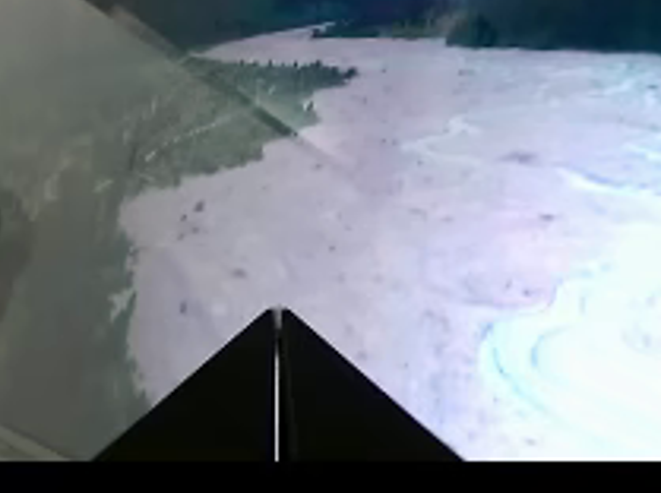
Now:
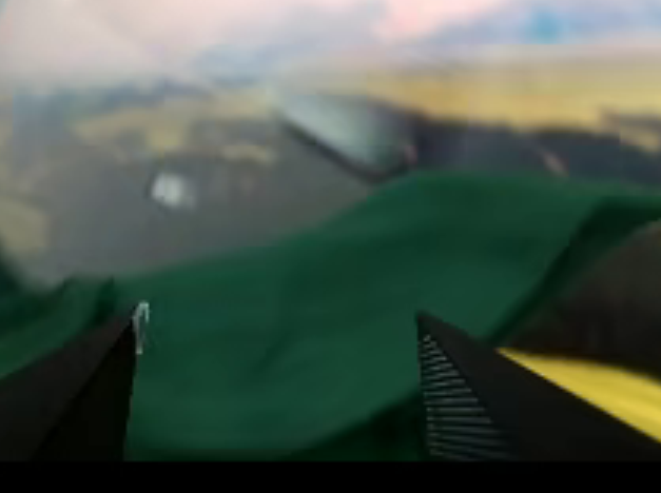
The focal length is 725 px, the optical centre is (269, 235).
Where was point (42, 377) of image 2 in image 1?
on the gripper
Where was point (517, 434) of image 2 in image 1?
on the gripper
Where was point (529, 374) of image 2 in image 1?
on the gripper
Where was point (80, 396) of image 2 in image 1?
on the gripper
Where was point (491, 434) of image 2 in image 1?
on the gripper
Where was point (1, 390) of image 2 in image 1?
on the gripper
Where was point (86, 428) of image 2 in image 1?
on the gripper
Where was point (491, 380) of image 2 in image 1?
on the gripper
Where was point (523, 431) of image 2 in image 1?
on the gripper
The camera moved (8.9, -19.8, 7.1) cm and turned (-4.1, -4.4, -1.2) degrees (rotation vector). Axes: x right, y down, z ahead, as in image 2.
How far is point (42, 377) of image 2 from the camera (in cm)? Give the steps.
Match in image 1: it moves with the camera, so can't triangulate
Depth by eye ≈ 15.0 cm
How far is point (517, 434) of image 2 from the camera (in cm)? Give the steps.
Match in image 1: it moves with the camera, so can't triangulate
Depth by eye ≈ 13.5 cm
